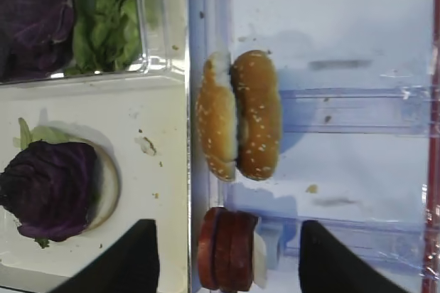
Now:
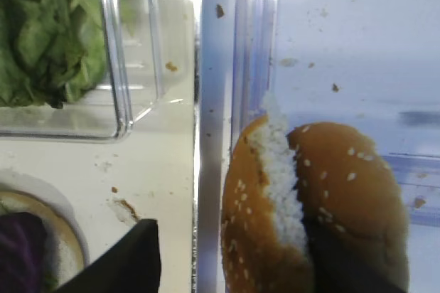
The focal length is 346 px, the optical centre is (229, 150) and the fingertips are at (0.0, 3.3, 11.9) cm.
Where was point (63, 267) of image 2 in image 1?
[105, 185]
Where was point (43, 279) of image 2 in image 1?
[91, 190]
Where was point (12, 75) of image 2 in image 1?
[86, 51]
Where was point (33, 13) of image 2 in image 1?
[100, 20]
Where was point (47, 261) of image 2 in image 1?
[95, 181]
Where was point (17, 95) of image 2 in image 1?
[88, 64]
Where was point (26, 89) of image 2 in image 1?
[93, 61]
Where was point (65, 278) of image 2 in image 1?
[106, 193]
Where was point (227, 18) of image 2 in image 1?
[206, 18]
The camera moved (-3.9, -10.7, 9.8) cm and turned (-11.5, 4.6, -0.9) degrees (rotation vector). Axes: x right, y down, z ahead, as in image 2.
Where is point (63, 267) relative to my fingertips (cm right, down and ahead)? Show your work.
Match in image 1: (105, 185)
Lens distortion: small
With the camera's turn undone = (105, 185) rotated by (11.5, -4.6, 0.9) degrees = (73, 113)
Disparity in y = 113 - 267 = -154 px
Pixels from centre = 113 - 150 = -37 px
Depth = (focal length * move down - pixels from centre * move ahead) / disparity = (346 * (-10.7) - (-37) * 9.8) / (-154) = (-3702.2 - (-362.6)) / (-154) = -3339.6 / (-154) = 21.7 cm
Right of the camera: about -10.3 cm
Down from the camera: about 7.2 cm
Offset = (right, down, depth) - fingertips = (-10.3, 7.2, 21.7) - (0.0, 3.3, 11.9) = (-10.3, 3.9, 9.8) cm
Between the fingers? no
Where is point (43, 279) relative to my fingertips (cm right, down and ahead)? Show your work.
Match in image 1: (91, 190)
Lens distortion: small
With the camera's turn undone = (91, 190) rotated by (11.5, -4.6, 0.9) degrees = (58, 118)
Disparity in y = 118 - 279 = -161 px
Pixels from centre = 118 - 150 = -32 px
Depth = (focal length * move down - pixels from centre * move ahead) / disparity = (346 * (-10.7) - (-32) * 9.8) / (-161) = (-3702.2 - (-313.6)) / (-161) = -3388.6 / (-161) = 21.0 cm
Right of the camera: about -11.1 cm
Down from the camera: about 7.8 cm
Offset = (right, down, depth) - fingertips = (-11.1, 7.8, 21.0) - (0.0, 3.3, 11.9) = (-11.1, 4.5, 9.1) cm
Between the fingers? no
